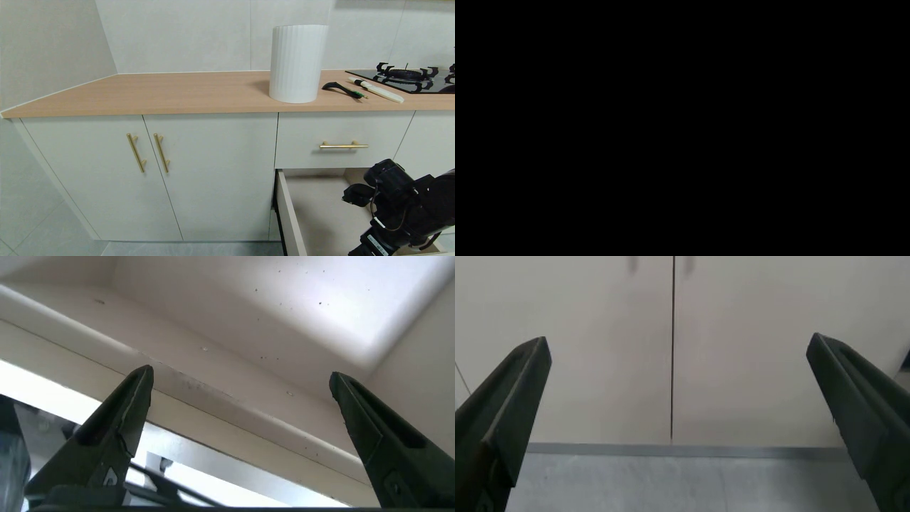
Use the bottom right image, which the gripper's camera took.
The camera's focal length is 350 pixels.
Which has the larger depth value, the spot at x=635, y=311 or the spot at x=648, y=430?
That's the spot at x=648, y=430.
Given the cabinet doors at x=673, y=305 and the spot at x=607, y=488, return the one farther from the camera.
The spot at x=607, y=488, by depth.
The spot at x=775, y=508 vs the spot at x=819, y=265, which is nearer the lens?
It's the spot at x=819, y=265.
